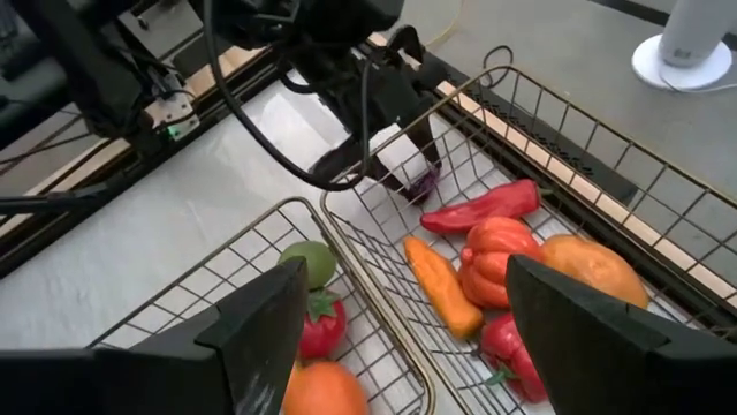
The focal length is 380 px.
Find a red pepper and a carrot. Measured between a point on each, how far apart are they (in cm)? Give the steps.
Red pepper: at (510, 201), depth ≈ 38.0 cm
Carrot: at (433, 270), depth ≈ 37.9 cm
Offset in the image plane ≈ 10.4 cm
Depth offset = 38.0 - 37.9 = 0.1 cm
Distance = sqrt(offset in the image plane^2 + depth offset^2) = sqrt(10.4^2 + 0.1^2) = 10.4 cm
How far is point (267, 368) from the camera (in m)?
0.081
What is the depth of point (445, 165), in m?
0.472
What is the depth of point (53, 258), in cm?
60.4
